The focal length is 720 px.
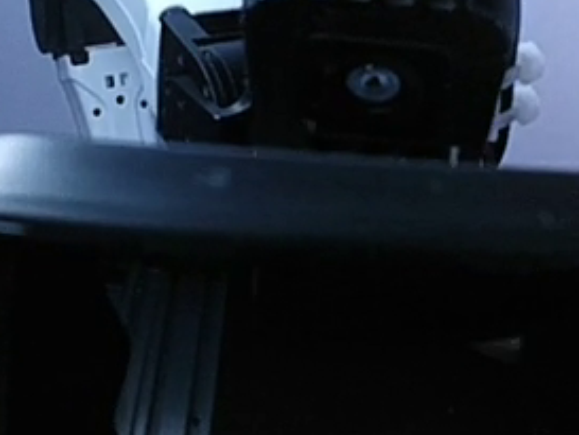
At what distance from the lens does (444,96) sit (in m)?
0.100

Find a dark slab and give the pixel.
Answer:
[469, 359]

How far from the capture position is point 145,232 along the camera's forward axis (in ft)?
0.137

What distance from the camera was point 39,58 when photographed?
2.120 ft

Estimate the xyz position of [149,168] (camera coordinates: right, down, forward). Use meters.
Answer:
(-0.009, -0.003, 0.044)

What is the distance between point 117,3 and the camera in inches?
13.19

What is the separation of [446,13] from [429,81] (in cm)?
1.4

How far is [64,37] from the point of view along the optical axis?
44.9 cm

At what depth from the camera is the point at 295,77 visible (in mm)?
99

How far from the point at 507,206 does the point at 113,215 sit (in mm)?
24

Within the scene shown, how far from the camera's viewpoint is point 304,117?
0.348ft

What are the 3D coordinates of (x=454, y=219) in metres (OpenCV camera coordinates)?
(0.010, 0.000, 0.043)

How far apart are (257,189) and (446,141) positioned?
7.0 cm

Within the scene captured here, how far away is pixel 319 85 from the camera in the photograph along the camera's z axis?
0.100 meters
